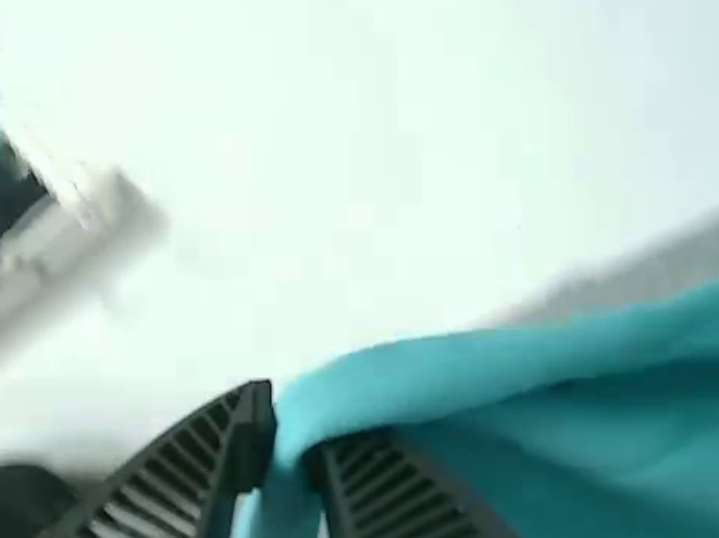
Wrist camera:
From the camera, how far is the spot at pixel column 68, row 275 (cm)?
It's about 63 cm away.
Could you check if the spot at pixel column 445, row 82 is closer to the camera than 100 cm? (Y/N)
Y
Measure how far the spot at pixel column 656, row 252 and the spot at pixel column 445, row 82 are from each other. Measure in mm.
Roughly 192 mm in a straight line.
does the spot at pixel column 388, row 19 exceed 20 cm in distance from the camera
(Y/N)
Y
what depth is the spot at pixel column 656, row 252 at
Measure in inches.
I'd say 20 in.
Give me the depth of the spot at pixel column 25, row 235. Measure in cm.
The camera is 58 cm from the spot at pixel column 25, row 235.
